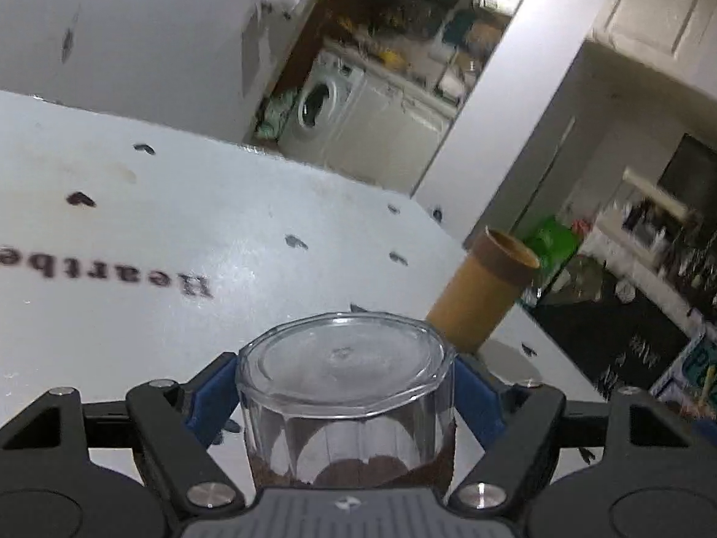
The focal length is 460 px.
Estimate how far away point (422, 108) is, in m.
2.28
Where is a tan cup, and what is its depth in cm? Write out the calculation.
Location: (499, 268)
Opposite edges: (456, 270), (508, 310)
Size in pixels = sqrt((508 - 456)**2 + (310 - 270)**2) = 66 px
Real size ~ 6.6 cm
Depth = focal length * real size / size in pixels = 460 * 6.6 / 66 = 46.0 cm
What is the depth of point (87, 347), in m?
0.24
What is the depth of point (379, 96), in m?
2.57
